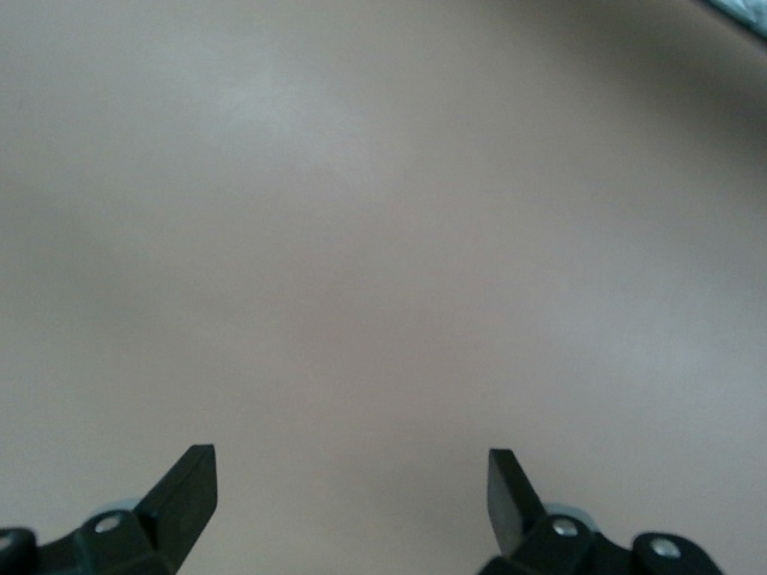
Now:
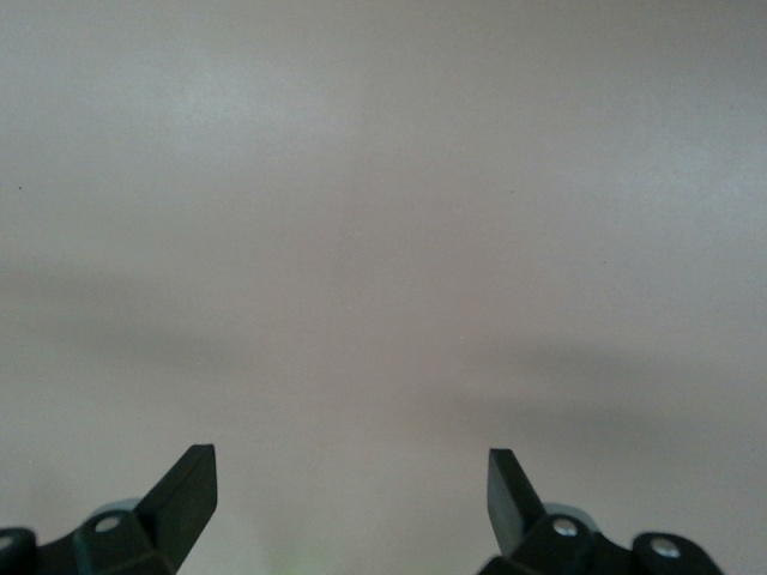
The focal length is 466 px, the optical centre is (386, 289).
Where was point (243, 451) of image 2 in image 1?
[138, 470]
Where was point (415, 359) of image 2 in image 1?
[356, 440]
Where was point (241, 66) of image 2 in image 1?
[297, 86]
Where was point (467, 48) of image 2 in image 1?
[521, 158]
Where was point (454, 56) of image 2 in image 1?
[506, 160]
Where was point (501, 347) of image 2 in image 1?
[447, 459]
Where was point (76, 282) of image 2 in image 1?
[33, 227]
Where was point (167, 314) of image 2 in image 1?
[117, 297]
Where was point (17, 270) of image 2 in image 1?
out of view
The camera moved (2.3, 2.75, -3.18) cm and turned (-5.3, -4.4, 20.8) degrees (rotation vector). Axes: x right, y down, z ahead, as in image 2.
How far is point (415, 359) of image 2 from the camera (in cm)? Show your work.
In image 1: (356, 440)
Lens distortion: small
Corrected for the turn = (356, 440) rotated by (5.3, 4.4, -20.8) degrees = (438, 389)
Parallax in y = 389 − 359 = 30 px
Pixels from centre = 389 − 289 = 100 px
Depth = (focal length × move down − pixels from centre × move ahead) / parallax = (466 × 2.75 − 100 × (-3.18)) / 30 = (1281.5 − (-318)) / 30 = 1599.5 / 30 = 53.3 cm
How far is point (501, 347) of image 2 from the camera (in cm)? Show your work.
In image 1: (447, 459)
Lens distortion: small
Corrected for the turn = (447, 459) rotated by (5.3, 4.4, -20.8) degrees = (530, 377)
Parallax in y = 377 − 347 = 30 px
Pixels from centre = 377 − 289 = 88 px
Depth = (focal length × move down − pixels from centre × move ahead) / parallax = (466 × 2.75 − 88 × (-3.18)) / 30 = (1281.5 − (-279.84)) / 30 = 1561.34 / 30 = 52.0 cm
